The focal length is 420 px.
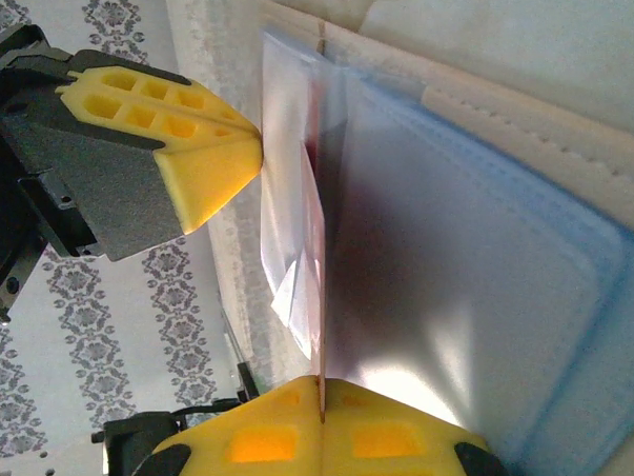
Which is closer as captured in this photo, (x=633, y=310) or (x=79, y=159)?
(x=633, y=310)

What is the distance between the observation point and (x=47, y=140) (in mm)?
119

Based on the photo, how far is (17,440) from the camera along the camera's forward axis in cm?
63.7

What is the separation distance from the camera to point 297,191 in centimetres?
12.5

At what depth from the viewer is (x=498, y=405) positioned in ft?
0.220

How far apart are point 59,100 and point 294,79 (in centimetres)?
7.4

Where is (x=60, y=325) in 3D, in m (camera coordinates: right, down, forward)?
(-0.391, 0.134, 0.623)

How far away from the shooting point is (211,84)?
0.303 metres

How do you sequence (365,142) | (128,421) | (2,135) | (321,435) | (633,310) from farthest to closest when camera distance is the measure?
1. (128,421)
2. (2,135)
3. (365,142)
4. (321,435)
5. (633,310)

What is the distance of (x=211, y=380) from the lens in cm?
72.3

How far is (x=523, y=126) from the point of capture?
0.180ft

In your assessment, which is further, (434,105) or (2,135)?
(2,135)

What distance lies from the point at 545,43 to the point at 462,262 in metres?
0.034

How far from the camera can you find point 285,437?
7.0 centimetres

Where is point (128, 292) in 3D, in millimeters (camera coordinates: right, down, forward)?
(-295, 85, 645)

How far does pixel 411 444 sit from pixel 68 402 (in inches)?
29.53

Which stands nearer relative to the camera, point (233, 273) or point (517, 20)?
point (517, 20)

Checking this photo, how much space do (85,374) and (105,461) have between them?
36.6cm

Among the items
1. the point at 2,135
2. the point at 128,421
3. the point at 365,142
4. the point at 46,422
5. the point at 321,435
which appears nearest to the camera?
the point at 321,435

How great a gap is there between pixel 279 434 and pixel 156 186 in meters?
0.091

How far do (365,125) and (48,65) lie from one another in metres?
0.115

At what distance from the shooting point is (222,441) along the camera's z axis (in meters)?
0.065

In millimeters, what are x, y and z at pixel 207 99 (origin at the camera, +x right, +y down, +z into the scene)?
(-40, -51, 152)
